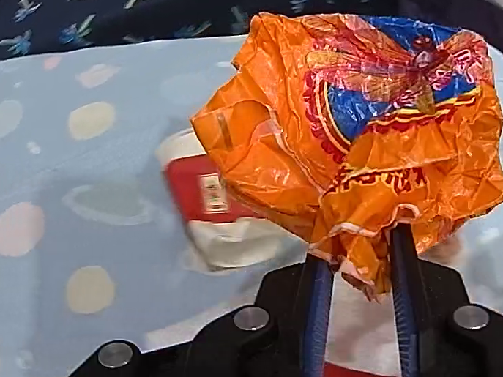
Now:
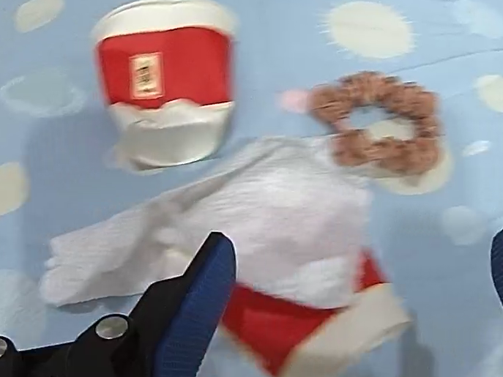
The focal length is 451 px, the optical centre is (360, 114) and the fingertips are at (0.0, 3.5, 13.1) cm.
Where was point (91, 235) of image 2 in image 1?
[183, 327]
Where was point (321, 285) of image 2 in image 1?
[383, 360]
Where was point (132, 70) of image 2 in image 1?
[201, 189]
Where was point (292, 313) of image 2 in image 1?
out of view
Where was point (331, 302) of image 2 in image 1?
[391, 372]
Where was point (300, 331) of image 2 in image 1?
out of view
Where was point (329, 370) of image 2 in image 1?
out of view
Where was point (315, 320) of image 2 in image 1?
out of view
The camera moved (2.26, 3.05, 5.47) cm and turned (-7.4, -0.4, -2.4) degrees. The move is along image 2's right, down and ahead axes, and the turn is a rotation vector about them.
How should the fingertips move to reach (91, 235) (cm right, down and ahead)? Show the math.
Match in image 1: (183, 327)
Lens distortion: too large to triangulate
Estimated depth ≈ 17.7 cm
Right of the camera ≈ -12.4 cm
Down from the camera ≈ 5.6 cm
From the fingertips = (right, down, depth) − fingertips = (-12.4, 5.6, 17.7) − (0.0, 3.5, 13.1) = (-12.4, 2.1, 4.6) cm
If I closed now, would that point be between the fingertips? no
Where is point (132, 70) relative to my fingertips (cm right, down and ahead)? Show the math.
Match in image 1: (201, 189)
Lens distortion: too large to triangulate
Estimated depth ≈ 21.9 cm
Right of the camera ≈ -12.2 cm
Down from the camera ≈ -2.4 cm
From the fingertips = (right, down, depth) − fingertips = (-12.2, -2.4, 21.9) − (0.0, 3.5, 13.1) = (-12.2, -5.9, 8.8) cm
If I closed now, would that point be between the fingertips? no
